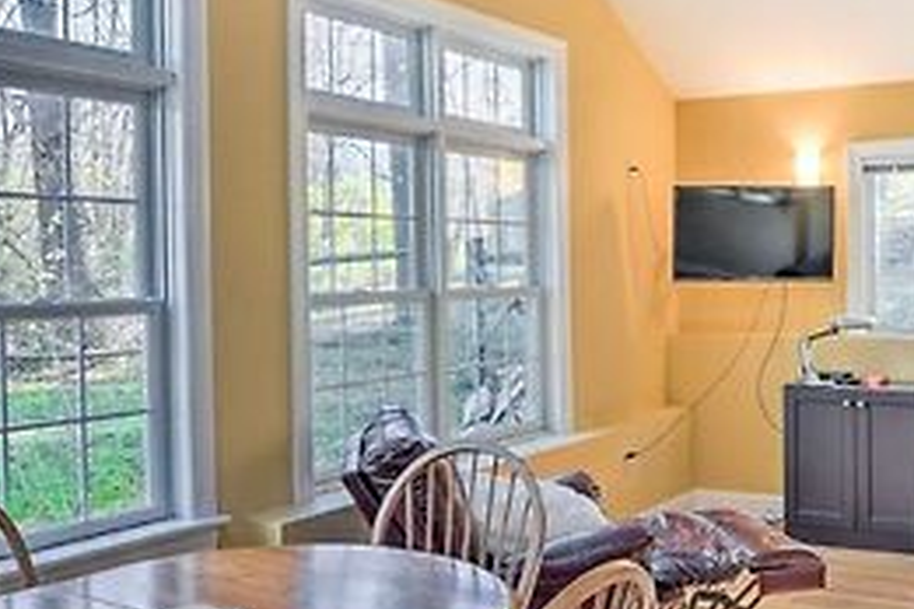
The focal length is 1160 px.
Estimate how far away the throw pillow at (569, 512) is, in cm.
418.8
